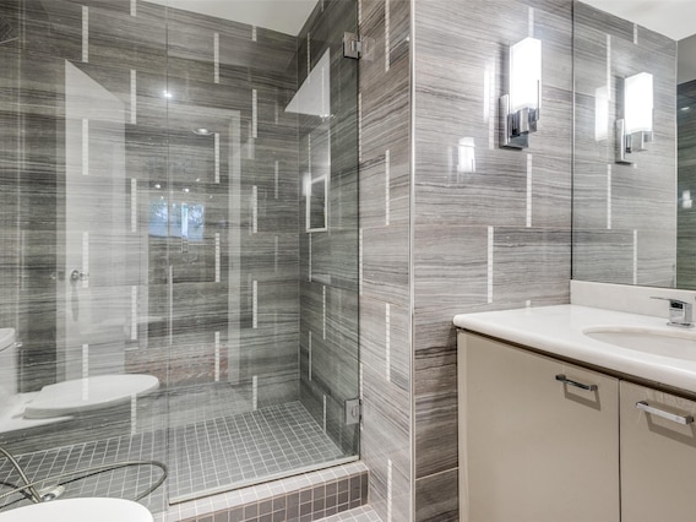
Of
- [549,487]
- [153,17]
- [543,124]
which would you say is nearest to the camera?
[549,487]

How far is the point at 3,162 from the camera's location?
58.5 inches

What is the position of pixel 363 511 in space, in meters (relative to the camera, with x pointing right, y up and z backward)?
(0.06, -1.03, -1.50)

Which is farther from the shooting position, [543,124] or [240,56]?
[240,56]

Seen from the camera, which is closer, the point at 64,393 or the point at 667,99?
the point at 667,99

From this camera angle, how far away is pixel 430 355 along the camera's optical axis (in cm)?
129

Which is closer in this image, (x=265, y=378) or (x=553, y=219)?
(x=553, y=219)

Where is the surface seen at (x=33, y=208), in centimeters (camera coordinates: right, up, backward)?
(-137, 23, -154)

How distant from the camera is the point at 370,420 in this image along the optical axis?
1.55 metres

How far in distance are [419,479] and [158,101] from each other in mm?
2048

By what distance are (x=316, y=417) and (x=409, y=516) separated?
0.73 metres

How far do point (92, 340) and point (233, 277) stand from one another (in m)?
0.72

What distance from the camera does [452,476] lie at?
132 cm

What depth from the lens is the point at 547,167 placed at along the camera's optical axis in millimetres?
1524

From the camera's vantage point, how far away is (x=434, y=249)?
130cm

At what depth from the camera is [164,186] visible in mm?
1829

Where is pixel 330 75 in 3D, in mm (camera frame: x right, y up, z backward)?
(-93, 933, -1839)

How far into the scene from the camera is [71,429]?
158 cm

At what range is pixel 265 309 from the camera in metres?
2.12

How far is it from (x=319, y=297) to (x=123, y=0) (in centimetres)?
176

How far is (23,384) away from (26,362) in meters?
0.10

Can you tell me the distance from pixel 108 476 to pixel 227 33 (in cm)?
224

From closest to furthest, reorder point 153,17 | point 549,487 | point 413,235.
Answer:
point 549,487, point 413,235, point 153,17
